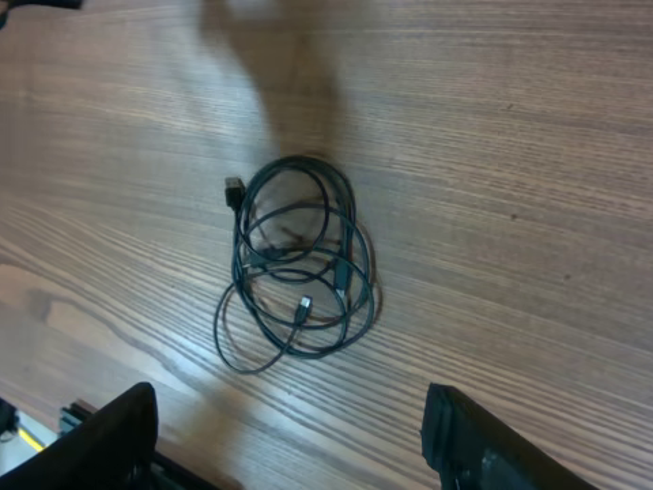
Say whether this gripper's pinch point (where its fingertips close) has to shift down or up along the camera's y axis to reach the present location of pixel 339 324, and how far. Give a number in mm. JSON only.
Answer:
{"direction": "down", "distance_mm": 35}

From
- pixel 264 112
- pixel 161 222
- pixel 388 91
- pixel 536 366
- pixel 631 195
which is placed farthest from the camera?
pixel 161 222

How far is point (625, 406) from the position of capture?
0.312 meters

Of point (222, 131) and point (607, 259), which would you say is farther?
point (222, 131)

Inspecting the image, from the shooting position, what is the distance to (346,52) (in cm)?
36.7

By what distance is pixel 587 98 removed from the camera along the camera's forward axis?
306 mm

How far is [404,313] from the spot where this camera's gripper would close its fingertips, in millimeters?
280

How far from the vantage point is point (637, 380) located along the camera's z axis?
308mm

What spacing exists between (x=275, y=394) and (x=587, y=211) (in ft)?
0.982

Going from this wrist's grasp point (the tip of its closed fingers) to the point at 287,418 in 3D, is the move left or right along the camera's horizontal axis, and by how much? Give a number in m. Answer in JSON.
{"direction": "left", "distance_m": 0.031}

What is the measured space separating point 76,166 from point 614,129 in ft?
1.715

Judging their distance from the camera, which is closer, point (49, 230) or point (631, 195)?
point (631, 195)

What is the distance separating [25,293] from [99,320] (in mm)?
143

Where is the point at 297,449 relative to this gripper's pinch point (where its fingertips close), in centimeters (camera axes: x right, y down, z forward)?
(-2.1, 15.8, 31.9)

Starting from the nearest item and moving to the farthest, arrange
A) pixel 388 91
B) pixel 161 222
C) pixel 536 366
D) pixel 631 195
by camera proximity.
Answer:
pixel 631 195 < pixel 536 366 < pixel 388 91 < pixel 161 222

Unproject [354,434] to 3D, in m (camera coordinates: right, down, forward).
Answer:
(0.024, 0.167, 0.390)

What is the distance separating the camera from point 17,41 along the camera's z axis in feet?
1.723

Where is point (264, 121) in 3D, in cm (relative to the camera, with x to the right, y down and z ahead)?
(-5.7, -11.2, 40.0)

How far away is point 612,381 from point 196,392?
0.367m

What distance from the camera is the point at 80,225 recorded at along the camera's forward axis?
19.81 inches

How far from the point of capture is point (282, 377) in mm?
413

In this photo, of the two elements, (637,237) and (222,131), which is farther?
(222,131)

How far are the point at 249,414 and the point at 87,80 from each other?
40.8cm

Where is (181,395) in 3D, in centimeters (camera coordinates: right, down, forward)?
(-15.6, 16.1, 46.3)

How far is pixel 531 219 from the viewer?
0.325m

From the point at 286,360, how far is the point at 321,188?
0.532 ft

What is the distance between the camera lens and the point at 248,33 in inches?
15.75
